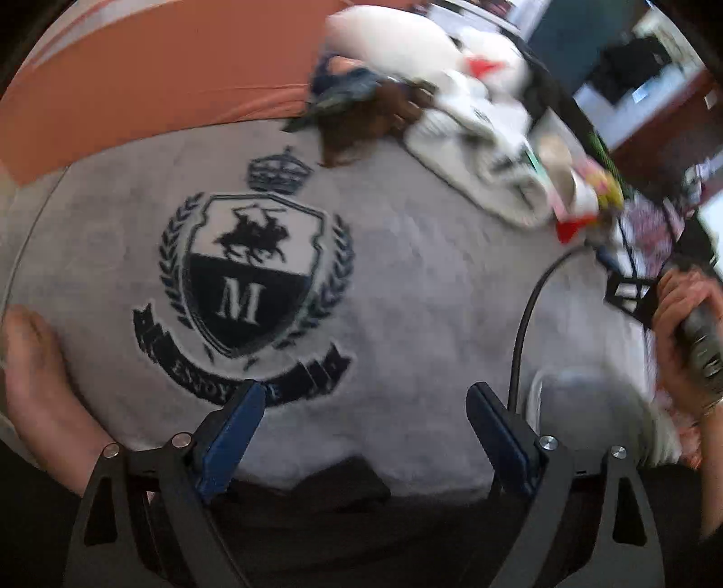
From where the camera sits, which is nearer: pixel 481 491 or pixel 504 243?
pixel 481 491

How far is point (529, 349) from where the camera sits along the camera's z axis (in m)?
0.167

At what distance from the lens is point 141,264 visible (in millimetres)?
134

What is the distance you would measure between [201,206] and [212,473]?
15.7 cm

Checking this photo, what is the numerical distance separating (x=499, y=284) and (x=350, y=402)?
0.125 m

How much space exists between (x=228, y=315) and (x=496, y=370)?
0.545ft

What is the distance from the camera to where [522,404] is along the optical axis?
0.513 ft

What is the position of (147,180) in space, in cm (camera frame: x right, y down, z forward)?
(-15.4, -9.3, 14.4)

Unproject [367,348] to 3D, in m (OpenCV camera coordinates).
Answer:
(0.005, 0.023, 0.155)

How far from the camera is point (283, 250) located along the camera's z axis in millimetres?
159

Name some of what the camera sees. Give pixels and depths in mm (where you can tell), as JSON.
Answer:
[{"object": "cable", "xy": [524, 317]}, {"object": "grey blanket", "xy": [407, 281], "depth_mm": 165}]

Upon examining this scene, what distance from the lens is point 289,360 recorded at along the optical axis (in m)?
0.145

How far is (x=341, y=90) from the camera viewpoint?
161mm

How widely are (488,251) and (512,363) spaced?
80mm

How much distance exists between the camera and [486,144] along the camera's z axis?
0.182 metres

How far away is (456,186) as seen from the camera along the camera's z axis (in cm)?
18.7
